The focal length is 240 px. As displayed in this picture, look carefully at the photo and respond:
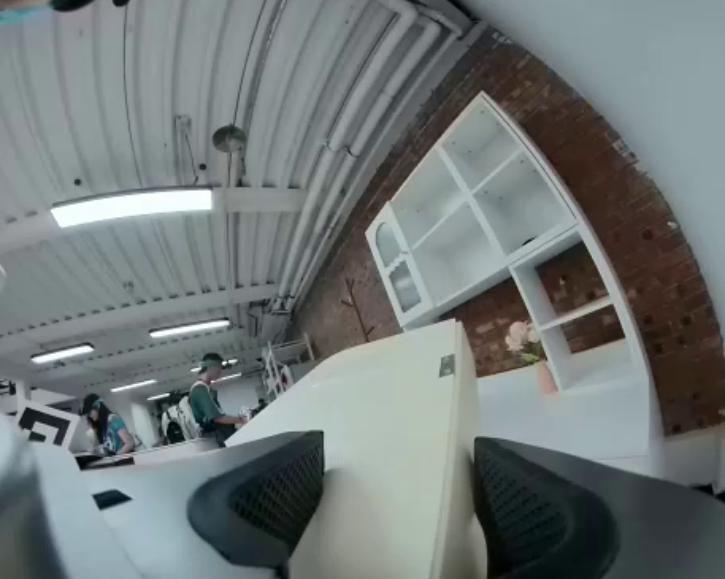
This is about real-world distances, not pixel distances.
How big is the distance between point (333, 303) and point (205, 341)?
10.243ft

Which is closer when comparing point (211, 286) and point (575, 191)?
point (575, 191)

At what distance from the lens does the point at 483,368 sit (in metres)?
1.230

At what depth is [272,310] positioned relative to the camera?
3.975 meters

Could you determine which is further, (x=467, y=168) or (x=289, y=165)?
(x=289, y=165)

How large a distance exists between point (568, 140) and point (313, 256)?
2.514 meters

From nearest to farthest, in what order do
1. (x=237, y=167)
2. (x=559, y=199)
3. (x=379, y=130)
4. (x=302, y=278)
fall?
(x=559, y=199), (x=379, y=130), (x=237, y=167), (x=302, y=278)

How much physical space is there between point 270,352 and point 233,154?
2761mm

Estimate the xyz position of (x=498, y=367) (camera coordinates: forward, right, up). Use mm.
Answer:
(1137, 742, -416)

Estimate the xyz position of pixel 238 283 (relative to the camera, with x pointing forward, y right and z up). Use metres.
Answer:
(3.589, -1.900, 0.127)

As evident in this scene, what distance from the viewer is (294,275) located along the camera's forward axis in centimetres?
325.6

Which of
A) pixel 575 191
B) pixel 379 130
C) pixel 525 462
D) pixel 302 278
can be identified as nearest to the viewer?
pixel 525 462

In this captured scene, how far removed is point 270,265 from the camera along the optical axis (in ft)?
11.302

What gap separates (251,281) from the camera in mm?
3672

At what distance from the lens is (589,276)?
2.422 ft

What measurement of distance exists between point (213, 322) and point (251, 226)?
1.940m

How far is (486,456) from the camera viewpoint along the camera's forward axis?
6.5 cm

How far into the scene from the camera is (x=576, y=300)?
78.7cm

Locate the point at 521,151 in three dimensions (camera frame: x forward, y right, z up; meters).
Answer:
(0.686, 0.529, 0.502)

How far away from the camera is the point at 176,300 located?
323.0cm

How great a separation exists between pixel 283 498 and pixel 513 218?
1196 millimetres

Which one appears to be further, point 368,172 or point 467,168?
point 368,172

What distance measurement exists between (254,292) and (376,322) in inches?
98.63
